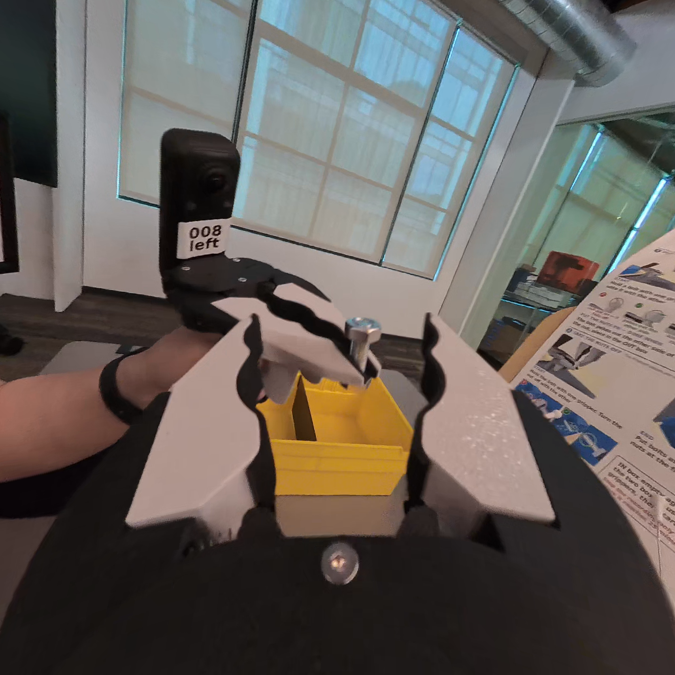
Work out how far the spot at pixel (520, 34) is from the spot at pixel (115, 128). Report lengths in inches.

roughly 130.5 in

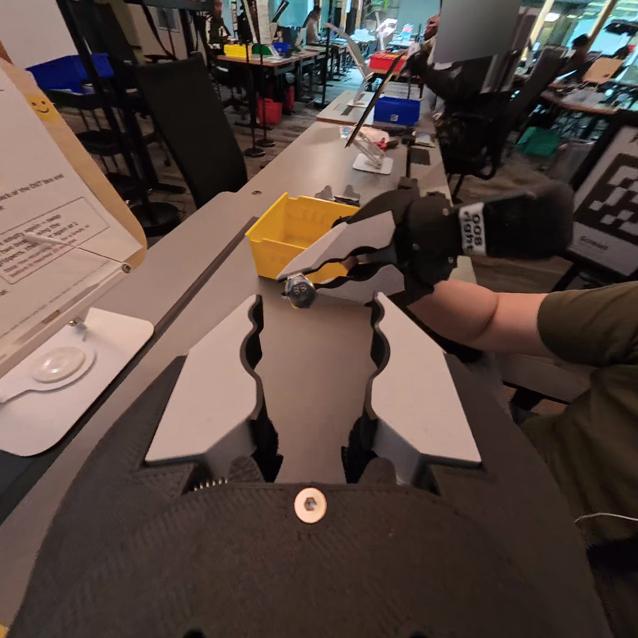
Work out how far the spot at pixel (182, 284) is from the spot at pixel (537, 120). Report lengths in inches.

roughly 210.1 in

